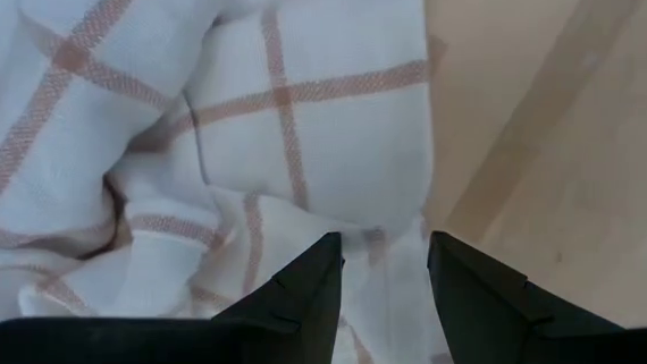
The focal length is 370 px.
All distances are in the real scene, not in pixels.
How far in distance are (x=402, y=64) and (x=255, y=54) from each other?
49mm

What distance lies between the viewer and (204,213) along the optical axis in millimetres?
132

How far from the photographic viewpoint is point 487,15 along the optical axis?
0.372 ft

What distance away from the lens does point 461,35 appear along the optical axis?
4.61 inches

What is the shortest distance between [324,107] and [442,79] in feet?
0.133

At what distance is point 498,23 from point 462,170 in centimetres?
4.8

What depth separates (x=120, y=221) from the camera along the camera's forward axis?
0.142 metres

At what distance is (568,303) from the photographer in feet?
0.200

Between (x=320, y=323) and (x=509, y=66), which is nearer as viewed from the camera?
(x=320, y=323)

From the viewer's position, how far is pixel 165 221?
128 mm

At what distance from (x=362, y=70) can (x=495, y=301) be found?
0.271ft

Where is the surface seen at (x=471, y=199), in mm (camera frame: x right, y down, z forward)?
(53, 6, 128)

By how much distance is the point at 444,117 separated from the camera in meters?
0.125

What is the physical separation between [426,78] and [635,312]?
0.109m

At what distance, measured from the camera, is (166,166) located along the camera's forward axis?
136mm

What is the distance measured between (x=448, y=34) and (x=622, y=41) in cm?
5.0

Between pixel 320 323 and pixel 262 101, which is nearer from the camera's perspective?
pixel 320 323

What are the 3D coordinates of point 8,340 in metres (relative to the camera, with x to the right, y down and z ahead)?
(-0.031, 0.016, 0.037)

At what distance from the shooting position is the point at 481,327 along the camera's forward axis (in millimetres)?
69

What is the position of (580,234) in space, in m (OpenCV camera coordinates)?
(0.088, 0.018, 0.120)
